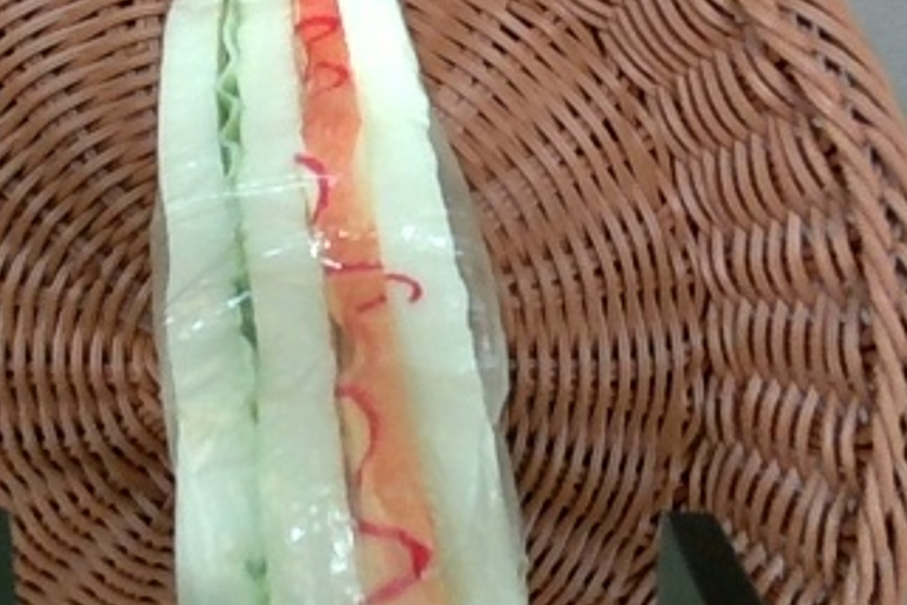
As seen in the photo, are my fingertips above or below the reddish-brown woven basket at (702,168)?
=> below
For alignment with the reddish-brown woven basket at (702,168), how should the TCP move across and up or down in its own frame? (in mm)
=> 75 mm right and 40 mm up
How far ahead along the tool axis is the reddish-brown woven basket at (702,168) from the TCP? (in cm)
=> approx. 9.2 cm
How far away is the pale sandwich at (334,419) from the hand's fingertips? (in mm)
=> approx. 16 mm
